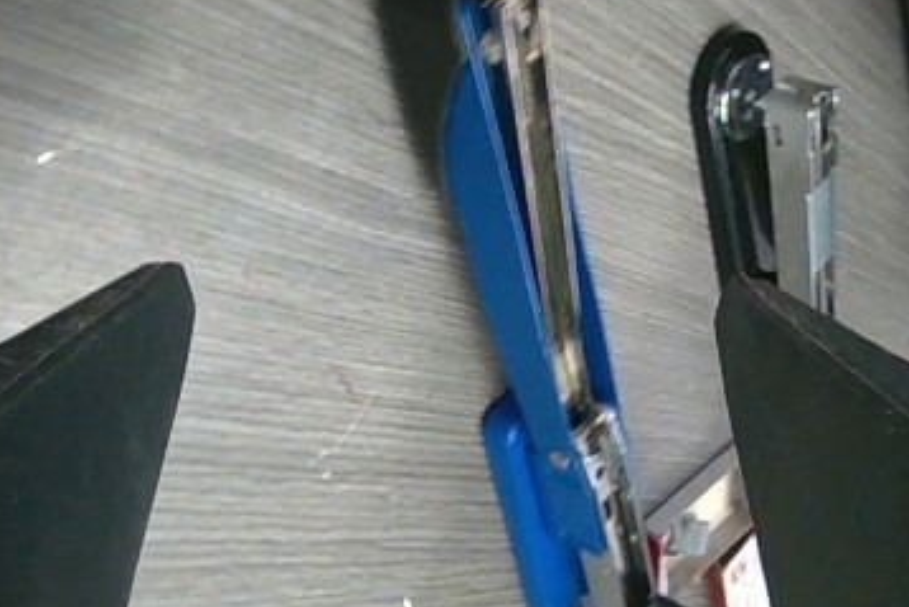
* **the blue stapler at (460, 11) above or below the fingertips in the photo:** above
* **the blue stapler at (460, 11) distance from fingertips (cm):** 7.6
